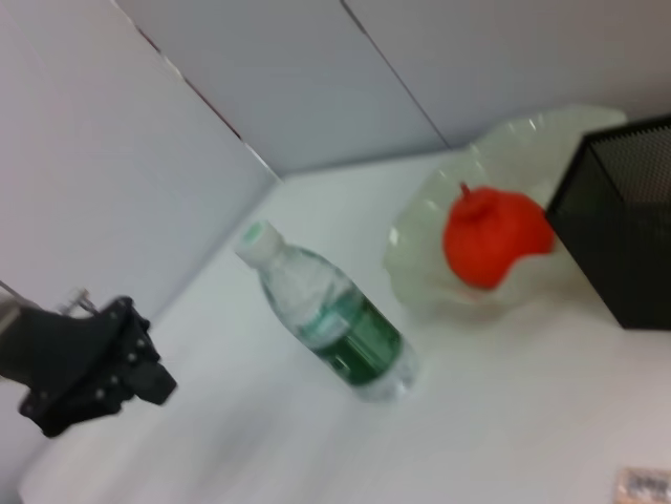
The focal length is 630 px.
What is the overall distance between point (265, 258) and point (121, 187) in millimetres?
568

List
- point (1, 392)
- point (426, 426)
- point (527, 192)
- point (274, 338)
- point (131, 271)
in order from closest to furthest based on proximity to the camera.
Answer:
point (426, 426) → point (527, 192) → point (274, 338) → point (1, 392) → point (131, 271)

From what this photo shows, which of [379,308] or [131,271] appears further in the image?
[131,271]

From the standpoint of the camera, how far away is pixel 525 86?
2.031 feet

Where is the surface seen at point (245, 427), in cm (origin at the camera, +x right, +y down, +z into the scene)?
(-9.2, 16.5, 60.5)

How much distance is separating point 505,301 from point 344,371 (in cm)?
13.7

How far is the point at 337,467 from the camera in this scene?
48.7cm

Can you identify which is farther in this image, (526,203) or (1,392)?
(1,392)

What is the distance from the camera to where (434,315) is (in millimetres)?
542

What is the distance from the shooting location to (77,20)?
0.887m

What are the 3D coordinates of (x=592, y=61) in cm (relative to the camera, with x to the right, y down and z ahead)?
(21.6, -16.6, 55.3)

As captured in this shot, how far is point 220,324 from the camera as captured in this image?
0.800 metres

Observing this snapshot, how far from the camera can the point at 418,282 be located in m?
0.521

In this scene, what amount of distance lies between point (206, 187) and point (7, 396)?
404mm

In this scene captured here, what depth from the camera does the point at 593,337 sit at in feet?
1.378

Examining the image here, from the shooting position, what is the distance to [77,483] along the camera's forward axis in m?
0.743

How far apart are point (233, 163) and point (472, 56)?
51.3 cm

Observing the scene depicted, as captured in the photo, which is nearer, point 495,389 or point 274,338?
point 495,389

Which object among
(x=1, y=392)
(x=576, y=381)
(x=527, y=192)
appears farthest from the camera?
(x=1, y=392)

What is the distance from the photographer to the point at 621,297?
384 mm

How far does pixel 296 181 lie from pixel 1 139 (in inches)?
16.01

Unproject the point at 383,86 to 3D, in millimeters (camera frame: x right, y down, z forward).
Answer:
(47, -193, 738)

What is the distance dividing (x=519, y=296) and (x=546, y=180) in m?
0.126
